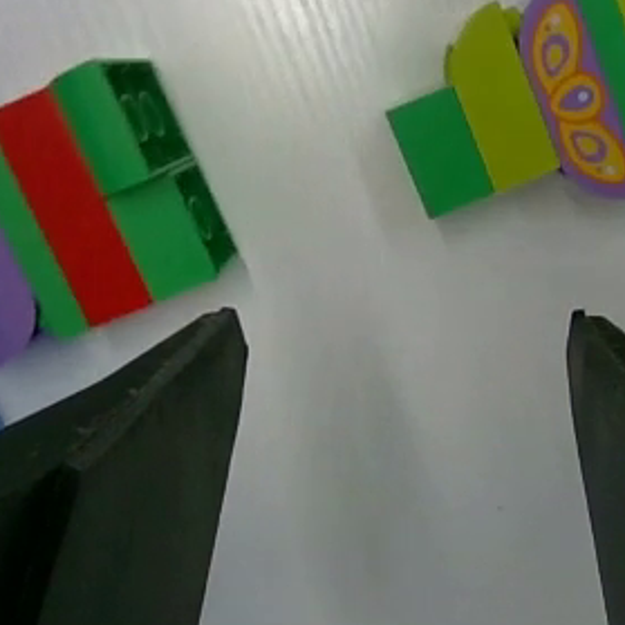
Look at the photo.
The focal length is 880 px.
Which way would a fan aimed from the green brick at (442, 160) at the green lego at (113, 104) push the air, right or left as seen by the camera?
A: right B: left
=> B
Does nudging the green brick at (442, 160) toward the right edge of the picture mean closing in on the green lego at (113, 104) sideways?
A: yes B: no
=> B
